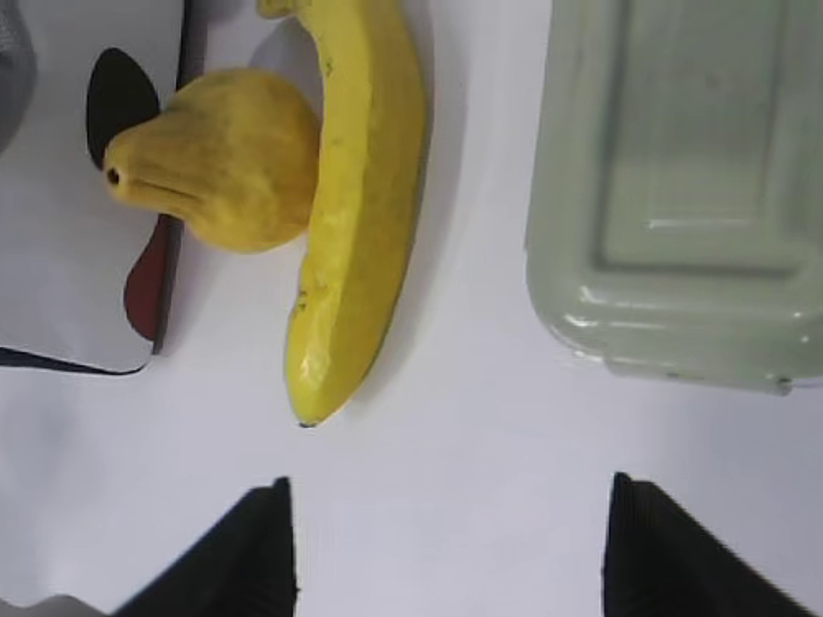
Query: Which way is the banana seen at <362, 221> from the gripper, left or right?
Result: Left
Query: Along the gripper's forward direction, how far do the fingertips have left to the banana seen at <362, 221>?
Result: ~8 inches
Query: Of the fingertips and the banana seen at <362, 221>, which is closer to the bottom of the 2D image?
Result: The fingertips
